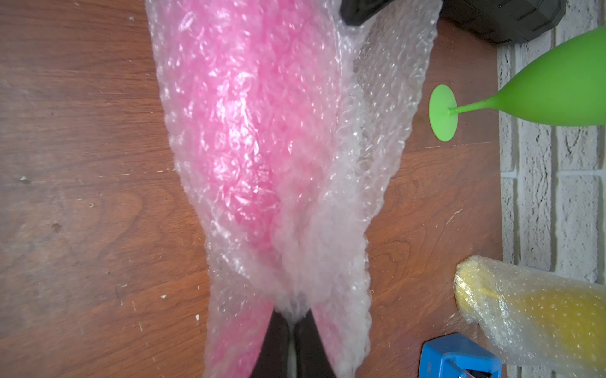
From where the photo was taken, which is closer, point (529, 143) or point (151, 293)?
point (151, 293)

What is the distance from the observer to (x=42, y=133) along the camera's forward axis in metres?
0.107

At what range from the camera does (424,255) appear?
0.278 meters

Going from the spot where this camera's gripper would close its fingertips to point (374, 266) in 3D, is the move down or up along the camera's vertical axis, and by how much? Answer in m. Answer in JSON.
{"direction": "down", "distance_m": 0.032}

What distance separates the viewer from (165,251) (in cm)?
13.5

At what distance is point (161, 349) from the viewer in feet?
0.446

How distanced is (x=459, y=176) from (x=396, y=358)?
252 millimetres

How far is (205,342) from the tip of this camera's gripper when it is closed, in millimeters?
96

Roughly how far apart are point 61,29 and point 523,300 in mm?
490

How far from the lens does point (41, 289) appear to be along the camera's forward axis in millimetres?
109

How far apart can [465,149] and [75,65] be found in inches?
17.34

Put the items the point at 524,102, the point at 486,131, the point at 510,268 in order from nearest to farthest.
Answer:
the point at 524,102, the point at 510,268, the point at 486,131

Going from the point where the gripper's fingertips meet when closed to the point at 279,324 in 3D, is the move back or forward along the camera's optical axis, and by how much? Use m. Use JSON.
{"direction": "back", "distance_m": 0.021}

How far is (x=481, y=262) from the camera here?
324mm

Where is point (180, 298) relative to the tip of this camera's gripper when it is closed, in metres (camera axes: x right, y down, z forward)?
(-0.075, 0.019, 0.045)

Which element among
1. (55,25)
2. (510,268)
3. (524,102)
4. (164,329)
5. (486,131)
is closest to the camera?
(55,25)

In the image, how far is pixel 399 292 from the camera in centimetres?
25.4

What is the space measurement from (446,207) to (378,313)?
17.8 cm

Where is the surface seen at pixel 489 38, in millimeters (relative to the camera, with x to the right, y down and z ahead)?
(324, -227, 349)

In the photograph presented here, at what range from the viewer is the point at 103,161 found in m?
0.119

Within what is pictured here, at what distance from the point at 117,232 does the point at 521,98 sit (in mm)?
364

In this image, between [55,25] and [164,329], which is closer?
[55,25]

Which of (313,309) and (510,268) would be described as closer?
(313,309)

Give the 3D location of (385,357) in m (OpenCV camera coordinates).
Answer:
(0.106, 0.185, 0.245)

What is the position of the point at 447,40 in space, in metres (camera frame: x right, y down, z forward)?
(0.214, -0.188, 0.293)

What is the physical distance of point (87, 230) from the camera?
11.7cm

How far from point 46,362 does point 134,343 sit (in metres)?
0.038
